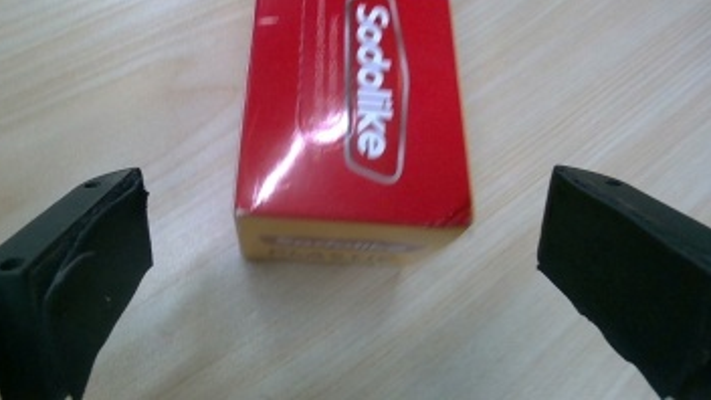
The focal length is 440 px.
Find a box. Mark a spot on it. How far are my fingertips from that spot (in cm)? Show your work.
Where the fingertips would meet: pixel (338, 186), depth ≈ 11.4 cm
Box: pixel (326, 192), depth ≈ 10.2 cm
Forward = object depth − fingertip depth = 10.2 − 11.4 = -1.2 cm
Right of the fingertips ≈ -0.4 cm
Down from the fingertips ≈ 0.1 cm
Straight-line distance = √(forward² + right² + down²) = √((-1.2)² + (-0.4)² + 0.1²) = 1.3 cm
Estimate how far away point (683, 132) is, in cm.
17.4
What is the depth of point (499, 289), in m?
0.142
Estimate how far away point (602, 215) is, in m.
0.078
